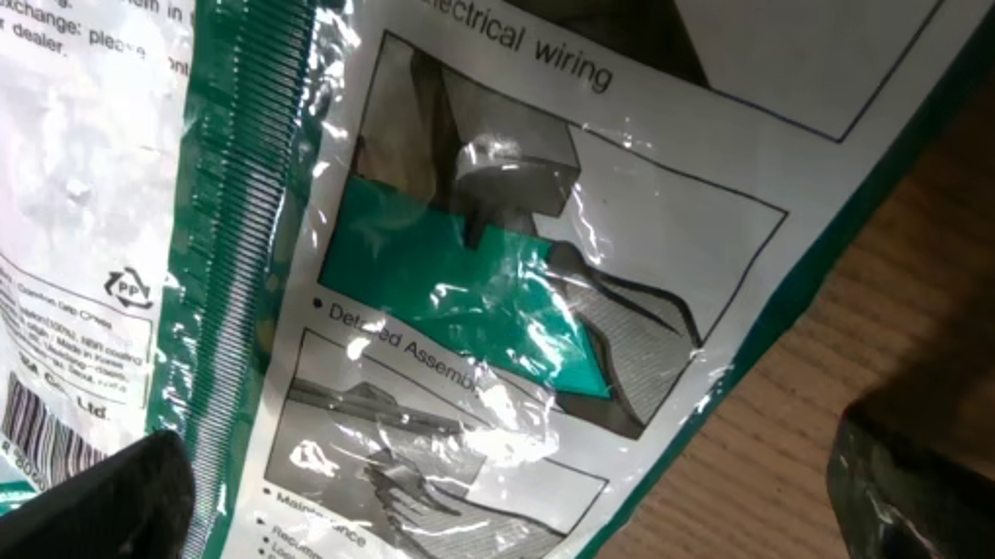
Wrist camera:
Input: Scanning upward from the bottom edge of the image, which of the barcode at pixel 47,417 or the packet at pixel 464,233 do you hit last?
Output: the packet
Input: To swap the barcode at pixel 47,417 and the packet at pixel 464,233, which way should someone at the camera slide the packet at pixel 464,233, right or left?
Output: left
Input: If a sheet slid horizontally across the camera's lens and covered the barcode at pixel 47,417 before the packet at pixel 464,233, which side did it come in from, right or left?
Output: left
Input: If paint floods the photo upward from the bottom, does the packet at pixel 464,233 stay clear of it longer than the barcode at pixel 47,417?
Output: yes
